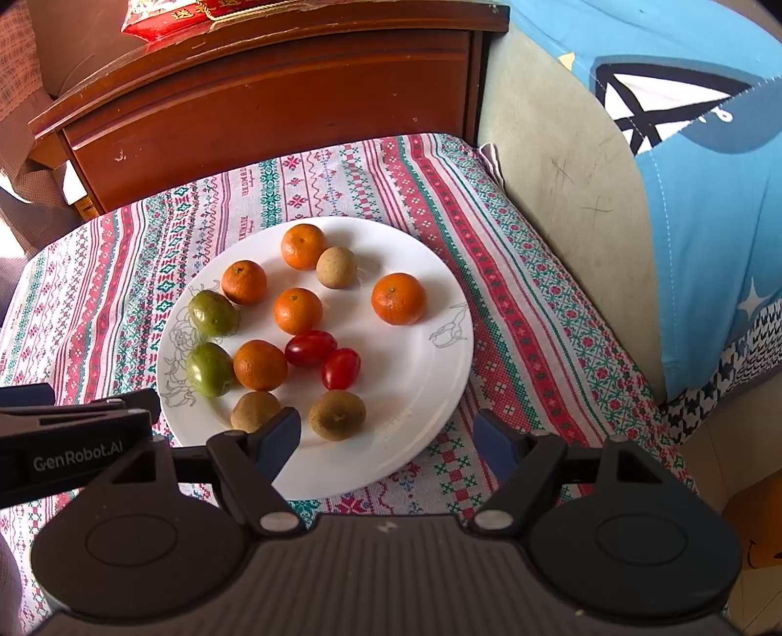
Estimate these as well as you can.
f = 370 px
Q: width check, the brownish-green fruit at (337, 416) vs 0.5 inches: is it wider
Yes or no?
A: Yes
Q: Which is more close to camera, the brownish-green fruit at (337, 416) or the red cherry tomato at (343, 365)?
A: The brownish-green fruit
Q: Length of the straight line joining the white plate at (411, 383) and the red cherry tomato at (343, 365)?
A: 1.6 inches
